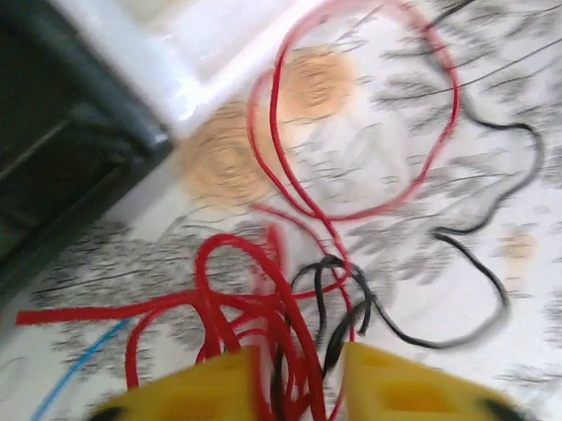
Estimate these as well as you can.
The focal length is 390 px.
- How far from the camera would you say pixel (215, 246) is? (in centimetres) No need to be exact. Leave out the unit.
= 14
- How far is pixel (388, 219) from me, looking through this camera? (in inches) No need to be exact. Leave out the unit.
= 6
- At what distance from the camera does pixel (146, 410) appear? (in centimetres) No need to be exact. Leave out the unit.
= 6
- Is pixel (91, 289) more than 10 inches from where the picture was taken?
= no
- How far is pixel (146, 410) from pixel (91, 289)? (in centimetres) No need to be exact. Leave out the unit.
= 8
